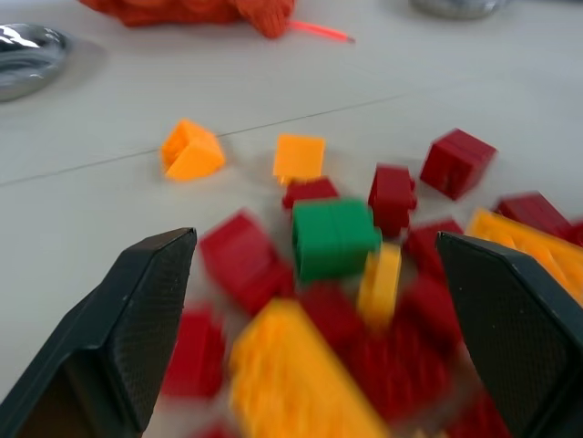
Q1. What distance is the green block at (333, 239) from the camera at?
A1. Approximately 18.1 centimetres.

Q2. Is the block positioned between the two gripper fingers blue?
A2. No, it is green.

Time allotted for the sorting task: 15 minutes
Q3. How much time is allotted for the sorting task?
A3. The sorting task is allotted 15 minutes.

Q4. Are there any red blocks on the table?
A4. Yes, there are.

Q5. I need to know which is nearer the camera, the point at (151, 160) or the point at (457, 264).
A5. The point at (457, 264).

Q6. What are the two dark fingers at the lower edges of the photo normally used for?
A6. They are normally used for grasping and holding objects.

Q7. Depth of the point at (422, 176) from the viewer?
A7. Approximately 24.8 centimetres.

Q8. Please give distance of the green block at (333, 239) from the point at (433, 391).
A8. Approximately 7.9 centimetres.

